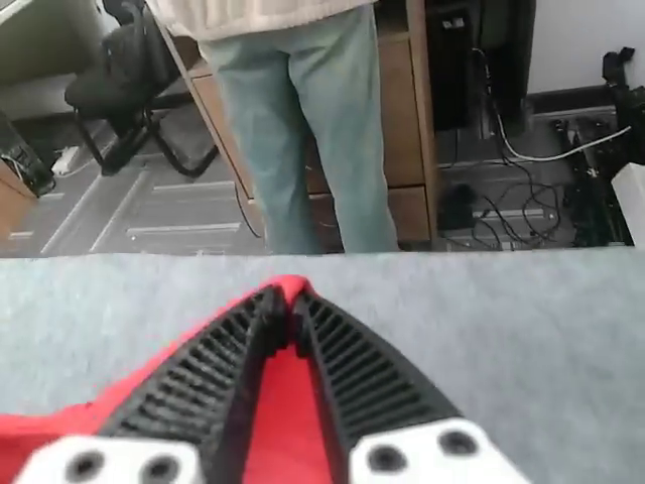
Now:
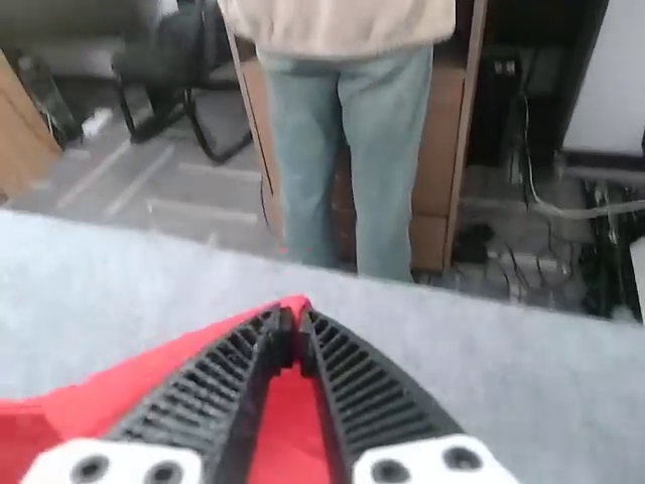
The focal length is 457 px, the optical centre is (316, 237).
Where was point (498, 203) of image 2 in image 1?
[474, 162]
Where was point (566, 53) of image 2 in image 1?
[513, 1]
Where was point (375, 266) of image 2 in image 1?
[362, 248]
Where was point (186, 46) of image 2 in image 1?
[137, 68]
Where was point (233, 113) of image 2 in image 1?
[198, 126]
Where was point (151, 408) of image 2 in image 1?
on the gripper
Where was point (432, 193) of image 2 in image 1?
[405, 163]
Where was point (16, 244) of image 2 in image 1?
out of view
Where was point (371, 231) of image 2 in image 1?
[351, 213]
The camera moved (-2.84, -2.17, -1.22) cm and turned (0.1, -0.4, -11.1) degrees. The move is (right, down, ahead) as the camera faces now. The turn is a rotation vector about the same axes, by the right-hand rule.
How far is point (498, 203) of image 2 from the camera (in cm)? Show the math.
In image 1: (474, 162)
Lens distortion: small
Corrected for the turn = (474, 162) rotated by (-0.1, 0.4, 11.1) degrees = (489, 195)
Disparity in x = 489 − 498 = -9 px, too small to triangulate
Estimated depth ≈ 135.4 cm
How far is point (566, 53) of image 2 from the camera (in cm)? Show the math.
In image 1: (513, 1)
Lens distortion: small
Corrected for the turn = (513, 1) rotated by (-0.1, 0.4, 11.1) degrees = (558, 44)
Disparity in y = 44 − 53 = -9 px, too small to triangulate
Estimated depth ≈ 124.8 cm
